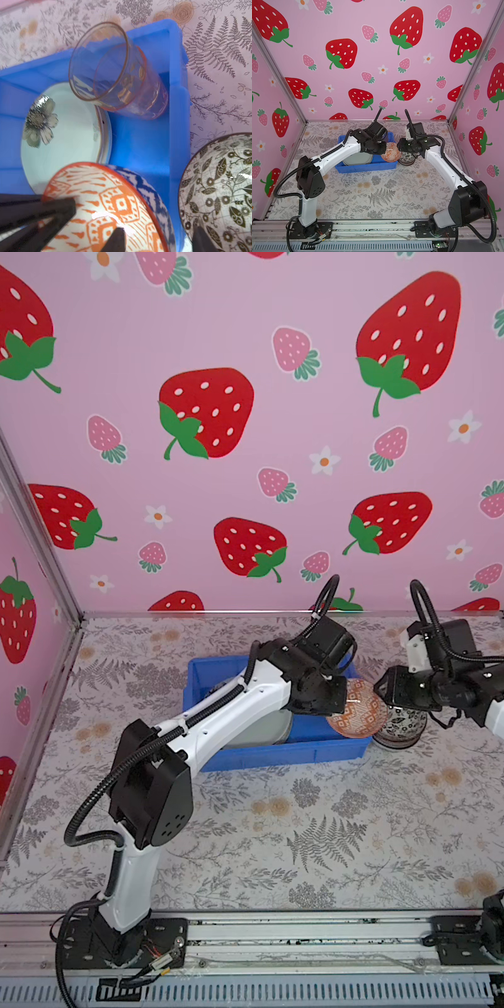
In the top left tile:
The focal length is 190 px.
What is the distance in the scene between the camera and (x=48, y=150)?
1.283 feet

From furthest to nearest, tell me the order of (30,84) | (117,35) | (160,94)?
1. (30,84)
2. (160,94)
3. (117,35)

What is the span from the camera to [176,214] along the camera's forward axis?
173 mm

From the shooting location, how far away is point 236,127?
0.240 meters

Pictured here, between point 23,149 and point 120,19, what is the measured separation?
1.018 ft

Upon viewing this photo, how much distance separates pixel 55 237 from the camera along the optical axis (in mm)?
169

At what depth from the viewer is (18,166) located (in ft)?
1.356

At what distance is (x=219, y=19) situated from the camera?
0.276 metres

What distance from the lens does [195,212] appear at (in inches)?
6.89

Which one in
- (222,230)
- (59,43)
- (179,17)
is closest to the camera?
(222,230)

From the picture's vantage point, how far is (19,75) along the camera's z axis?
1.231 feet

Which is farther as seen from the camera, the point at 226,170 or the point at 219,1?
the point at 219,1

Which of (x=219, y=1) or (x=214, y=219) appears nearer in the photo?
(x=214, y=219)

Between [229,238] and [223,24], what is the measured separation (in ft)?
0.908

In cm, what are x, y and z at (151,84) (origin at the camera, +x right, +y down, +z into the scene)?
(3.3, -4.8, 23.3)

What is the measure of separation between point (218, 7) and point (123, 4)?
19.1cm

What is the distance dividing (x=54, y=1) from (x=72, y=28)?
4.48 inches

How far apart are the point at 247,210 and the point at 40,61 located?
350 mm

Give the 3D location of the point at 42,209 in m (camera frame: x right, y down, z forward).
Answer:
(-0.060, 0.059, 0.150)

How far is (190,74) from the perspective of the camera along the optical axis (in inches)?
11.38

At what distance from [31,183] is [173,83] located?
12.81 inches

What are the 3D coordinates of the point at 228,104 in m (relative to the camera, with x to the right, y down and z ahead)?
(0.149, -0.029, 0.250)

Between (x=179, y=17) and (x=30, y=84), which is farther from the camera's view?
(x=30, y=84)
